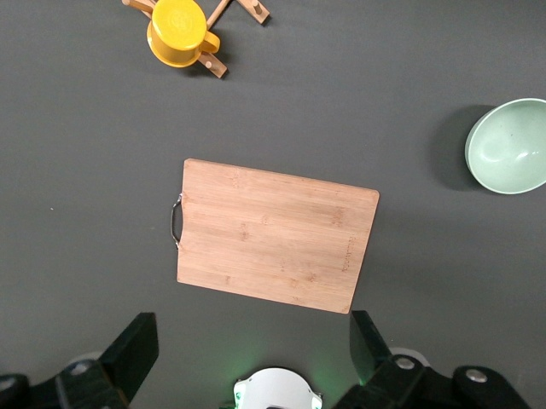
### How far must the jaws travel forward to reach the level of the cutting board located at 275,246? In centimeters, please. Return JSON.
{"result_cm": 42.2}

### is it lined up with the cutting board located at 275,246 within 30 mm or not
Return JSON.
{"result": false}

